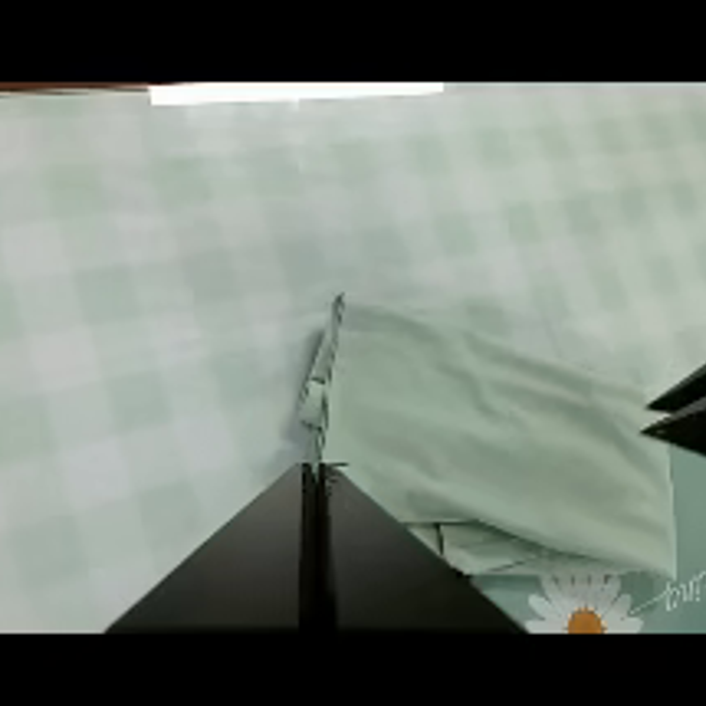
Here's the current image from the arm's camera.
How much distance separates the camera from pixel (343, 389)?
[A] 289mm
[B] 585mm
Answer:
[B]
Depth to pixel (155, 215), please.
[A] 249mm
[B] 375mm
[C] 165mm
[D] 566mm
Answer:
[D]
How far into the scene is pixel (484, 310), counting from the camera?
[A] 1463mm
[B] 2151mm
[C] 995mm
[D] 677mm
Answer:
[D]
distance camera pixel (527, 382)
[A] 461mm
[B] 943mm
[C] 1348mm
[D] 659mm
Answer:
[D]
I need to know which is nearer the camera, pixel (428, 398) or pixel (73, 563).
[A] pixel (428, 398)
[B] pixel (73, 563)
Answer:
[B]
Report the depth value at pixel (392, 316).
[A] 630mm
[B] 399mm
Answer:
[A]
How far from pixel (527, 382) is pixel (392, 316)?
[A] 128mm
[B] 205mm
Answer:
[A]
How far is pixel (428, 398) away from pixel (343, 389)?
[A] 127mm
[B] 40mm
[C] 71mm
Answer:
[C]
